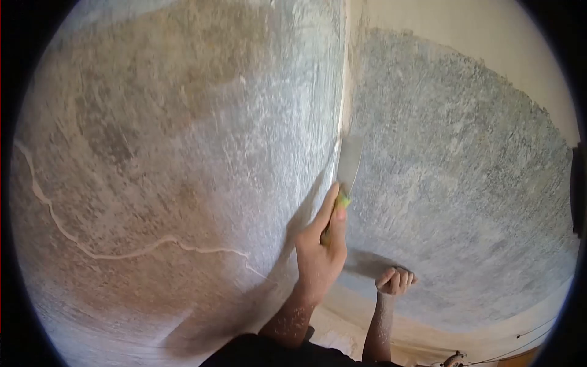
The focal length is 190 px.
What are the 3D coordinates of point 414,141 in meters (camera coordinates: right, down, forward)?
(0.144, -0.061, 0.196)

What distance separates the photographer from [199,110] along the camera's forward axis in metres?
0.090

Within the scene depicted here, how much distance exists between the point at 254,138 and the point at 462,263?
40.7cm

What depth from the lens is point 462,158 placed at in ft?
0.530

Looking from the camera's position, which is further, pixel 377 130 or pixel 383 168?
pixel 383 168

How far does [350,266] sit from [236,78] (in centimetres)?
53.9

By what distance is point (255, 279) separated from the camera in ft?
0.872

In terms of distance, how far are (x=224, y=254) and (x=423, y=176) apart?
0.262 metres

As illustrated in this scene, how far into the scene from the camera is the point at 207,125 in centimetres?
10.0

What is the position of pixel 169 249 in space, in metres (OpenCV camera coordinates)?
(-0.094, 0.043, 0.109)

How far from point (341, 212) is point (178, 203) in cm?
19.4

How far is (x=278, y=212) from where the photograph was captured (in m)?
0.226

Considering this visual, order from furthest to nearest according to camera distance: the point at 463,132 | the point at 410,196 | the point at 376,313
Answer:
1. the point at 376,313
2. the point at 410,196
3. the point at 463,132

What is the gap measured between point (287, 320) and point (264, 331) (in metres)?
0.100

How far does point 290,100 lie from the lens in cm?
14.9

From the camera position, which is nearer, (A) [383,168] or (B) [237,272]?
(B) [237,272]

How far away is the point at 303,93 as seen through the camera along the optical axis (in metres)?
0.157

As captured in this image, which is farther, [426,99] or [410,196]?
[410,196]

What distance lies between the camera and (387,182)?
0.857 feet

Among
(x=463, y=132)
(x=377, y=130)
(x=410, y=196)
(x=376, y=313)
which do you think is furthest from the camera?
(x=376, y=313)

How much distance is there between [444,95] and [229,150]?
8.62 inches

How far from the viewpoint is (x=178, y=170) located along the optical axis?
96mm

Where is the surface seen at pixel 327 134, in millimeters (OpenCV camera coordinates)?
(38, -73, 234)
